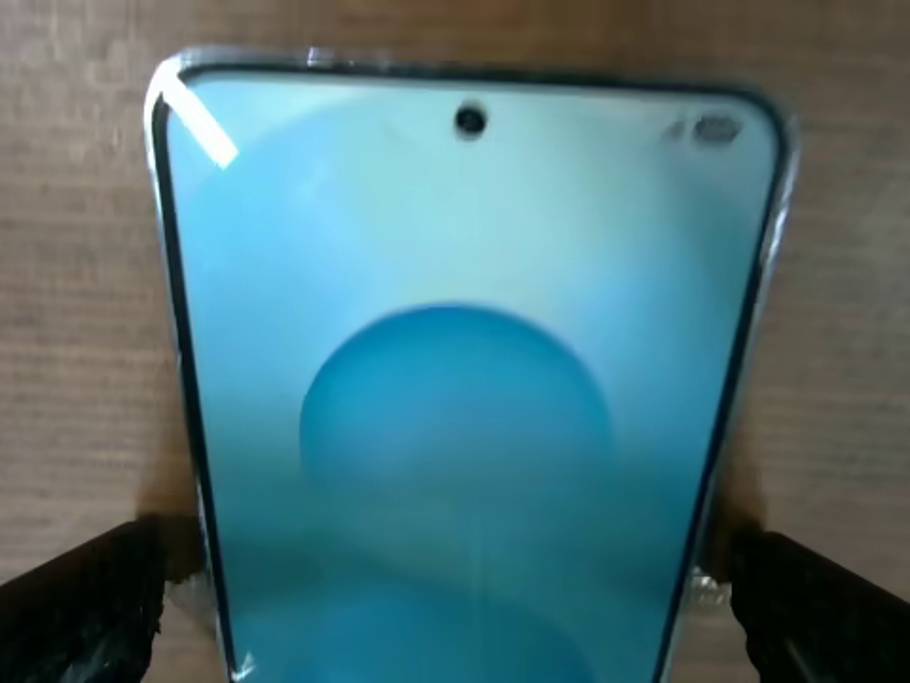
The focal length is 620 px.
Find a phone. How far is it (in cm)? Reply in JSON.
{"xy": [469, 243], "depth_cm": 7.4}
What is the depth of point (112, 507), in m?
0.096
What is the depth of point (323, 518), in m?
0.087
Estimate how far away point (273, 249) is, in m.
0.074
